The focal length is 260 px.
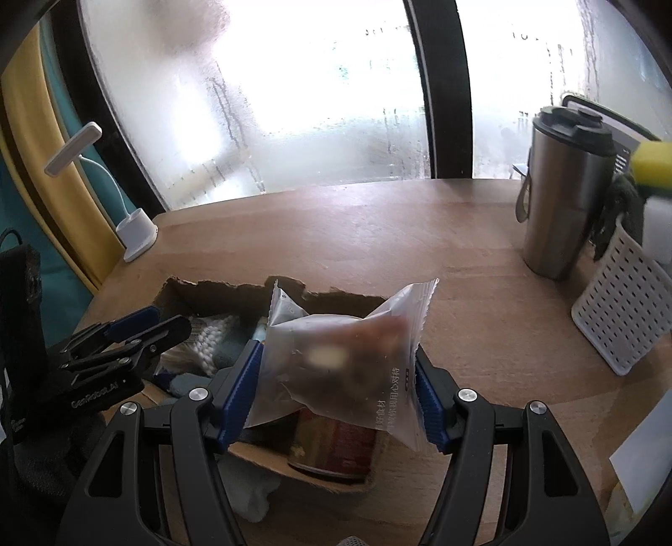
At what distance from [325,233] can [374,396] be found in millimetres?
286

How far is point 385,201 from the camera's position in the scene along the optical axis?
0.375m

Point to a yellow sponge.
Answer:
[655,164]

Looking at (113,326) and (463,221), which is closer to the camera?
(113,326)

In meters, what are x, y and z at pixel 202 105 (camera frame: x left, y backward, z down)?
(0.273, -0.409, -0.360)

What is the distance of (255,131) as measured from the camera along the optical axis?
45.0cm

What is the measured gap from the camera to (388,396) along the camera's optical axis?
9.1cm

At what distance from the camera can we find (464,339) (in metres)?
0.205

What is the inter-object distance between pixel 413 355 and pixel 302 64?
465mm

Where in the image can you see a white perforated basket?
(622, 315)

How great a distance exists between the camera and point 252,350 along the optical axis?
4.05 inches

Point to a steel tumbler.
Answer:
[563, 202]

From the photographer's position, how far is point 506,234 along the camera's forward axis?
0.269 metres

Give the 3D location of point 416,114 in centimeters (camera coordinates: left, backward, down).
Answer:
(-14.7, -37.2, -28.1)

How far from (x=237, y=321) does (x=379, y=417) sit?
0.185 metres

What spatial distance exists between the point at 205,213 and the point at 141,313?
383 millimetres

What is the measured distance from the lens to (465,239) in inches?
11.15

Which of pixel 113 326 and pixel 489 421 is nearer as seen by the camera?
pixel 489 421

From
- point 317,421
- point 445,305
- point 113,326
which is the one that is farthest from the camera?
point 445,305

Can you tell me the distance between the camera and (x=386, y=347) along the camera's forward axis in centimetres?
9.7

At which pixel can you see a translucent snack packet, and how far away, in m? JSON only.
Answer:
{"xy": [349, 332], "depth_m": 0.102}
